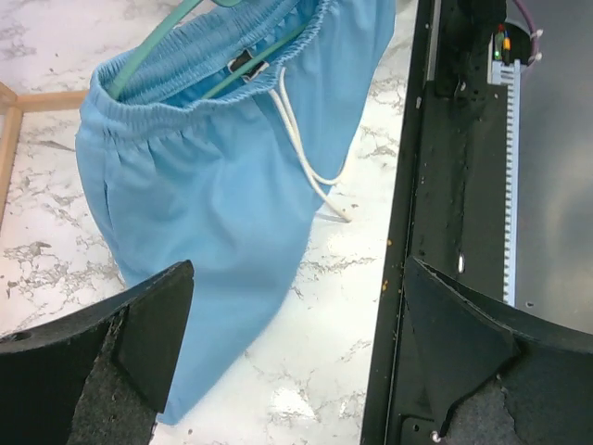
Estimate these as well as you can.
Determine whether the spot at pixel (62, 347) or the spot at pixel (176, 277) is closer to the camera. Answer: The spot at pixel (62, 347).
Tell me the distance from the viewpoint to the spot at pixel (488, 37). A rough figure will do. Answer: 19in.
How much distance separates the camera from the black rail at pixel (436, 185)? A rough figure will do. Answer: 18in.
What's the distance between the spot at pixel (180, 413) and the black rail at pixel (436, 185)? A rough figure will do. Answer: 16in.
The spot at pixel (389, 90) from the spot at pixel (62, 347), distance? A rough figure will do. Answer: 21in.
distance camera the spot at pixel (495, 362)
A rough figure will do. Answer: 3in.
